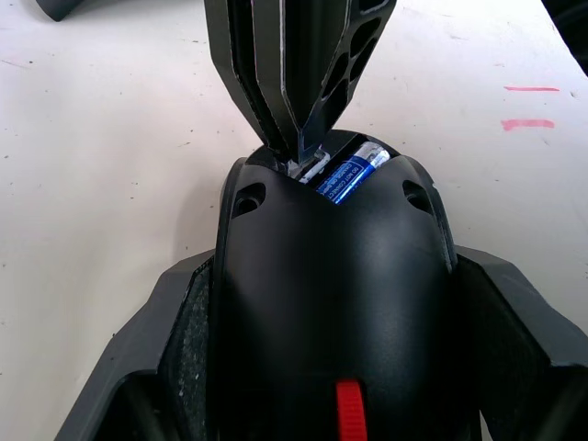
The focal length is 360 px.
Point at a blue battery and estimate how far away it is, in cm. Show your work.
Pixel: (346, 175)
Edges: (326, 196), (381, 146)
Apparent span = sqrt((381 - 326)^2 + (196 - 146)^2) = 74 px
Actual span ≈ 2.1 cm
Depth = focal length * actual span / apparent span = 360 * 2.1 / 74 = 10.2 cm
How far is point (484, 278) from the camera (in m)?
0.073
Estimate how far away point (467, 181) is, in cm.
12.7
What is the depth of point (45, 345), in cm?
9.1
